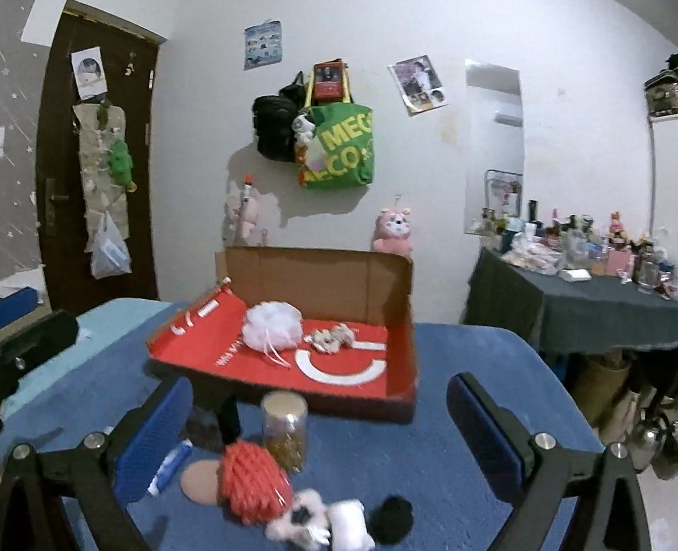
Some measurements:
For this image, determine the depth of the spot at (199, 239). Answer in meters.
About 1.604 m from the camera.
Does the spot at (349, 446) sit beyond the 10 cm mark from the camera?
Yes
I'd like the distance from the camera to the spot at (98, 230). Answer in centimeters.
About 113.6 cm from the camera.
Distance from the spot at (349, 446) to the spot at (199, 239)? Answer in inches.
Approximately 62.3 in.
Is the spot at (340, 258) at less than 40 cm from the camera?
No
